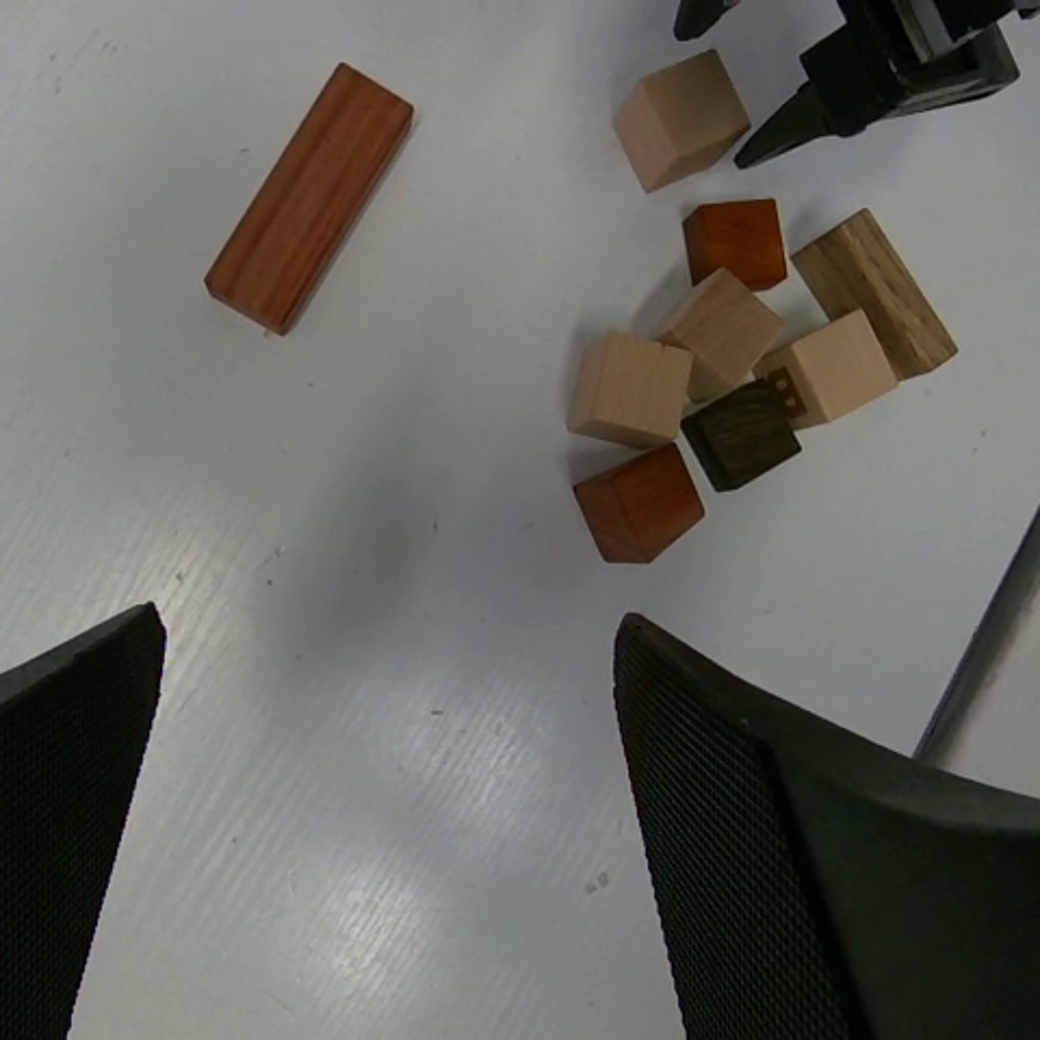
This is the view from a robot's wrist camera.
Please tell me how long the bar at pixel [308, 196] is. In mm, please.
Probably 91 mm.

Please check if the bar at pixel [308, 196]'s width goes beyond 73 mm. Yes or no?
no

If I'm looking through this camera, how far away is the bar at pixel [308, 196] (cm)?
That's 28.0 cm.

